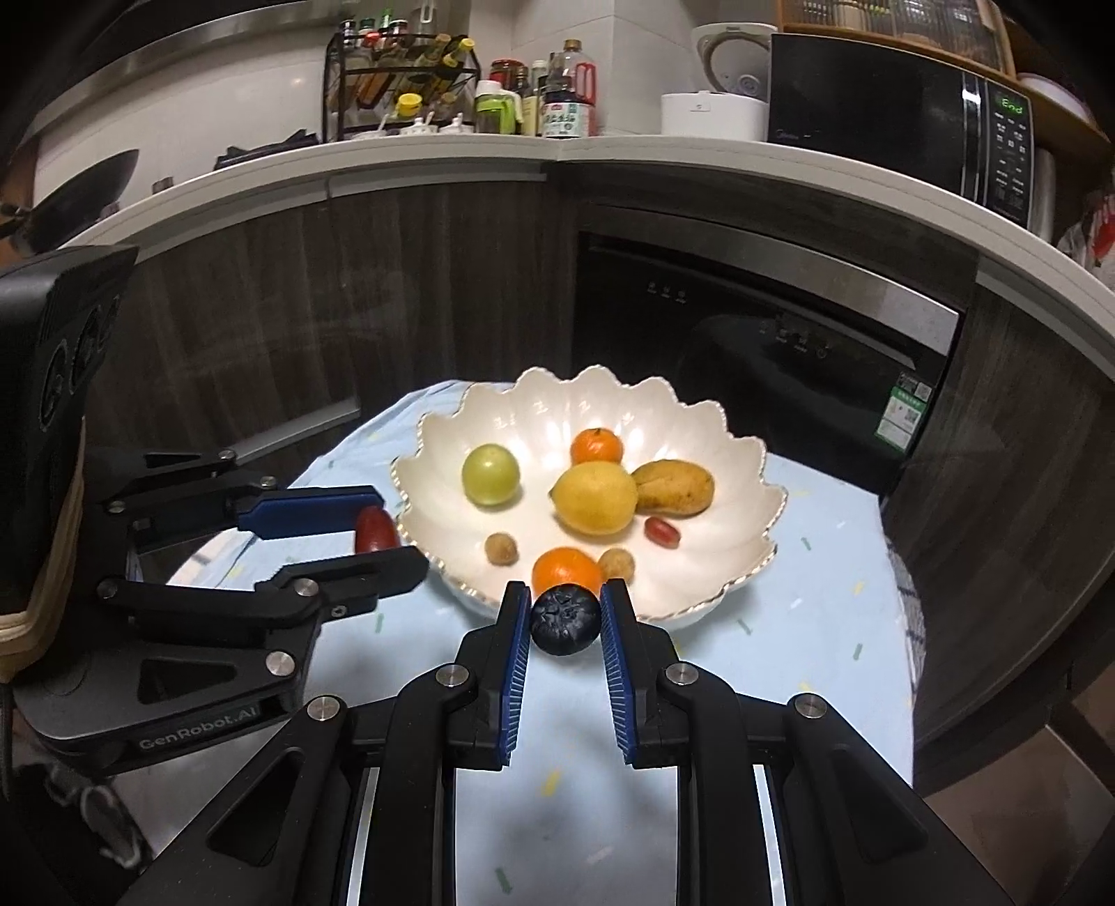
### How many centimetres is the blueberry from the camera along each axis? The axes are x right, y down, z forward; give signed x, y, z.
(0.1, 3.6, 11.4)

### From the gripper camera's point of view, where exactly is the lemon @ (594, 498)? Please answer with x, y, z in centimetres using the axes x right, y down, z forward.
(2.1, 1.3, 30.1)

